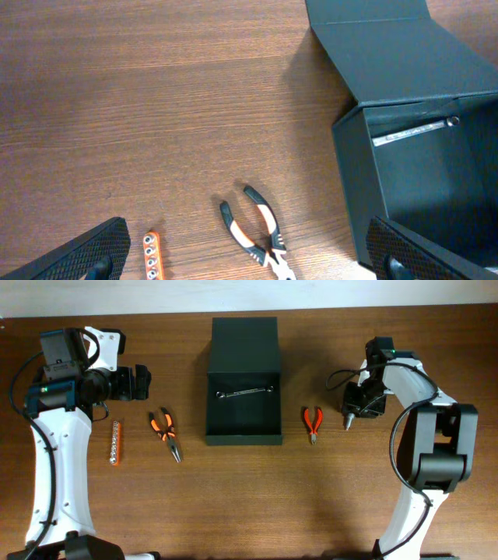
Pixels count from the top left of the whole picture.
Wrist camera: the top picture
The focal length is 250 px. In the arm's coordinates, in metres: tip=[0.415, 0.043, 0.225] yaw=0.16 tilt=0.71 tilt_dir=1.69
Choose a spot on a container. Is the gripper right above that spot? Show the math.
Container: at (436, 187)
Going straight down, the gripper lands at: (241, 212)
Error right in the image: about 0.266 m
Error up in the image: about 0.036 m
Image right, in the arm's axes = (cos(yaw), sin(yaw)) = (cos(0.16), sin(0.16)) = (0.987, 0.159)
Image up, in the arm's axes = (-sin(yaw), cos(yaw)) = (-0.159, 0.987)
Move = error right * image right + error up * image up = 0.266 * (0.987, 0.159) + 0.036 * (-0.159, 0.987) = (0.257, 0.078) m
Goal = tip + move = (0.415, 0.043) + (0.257, 0.078) = (0.672, 0.121) m
Distance to move = sqrt(0.257^2 + 0.078^2) = 0.269 m
Lined up (within 0.02 m)? 0.269 >= 0.02, so no
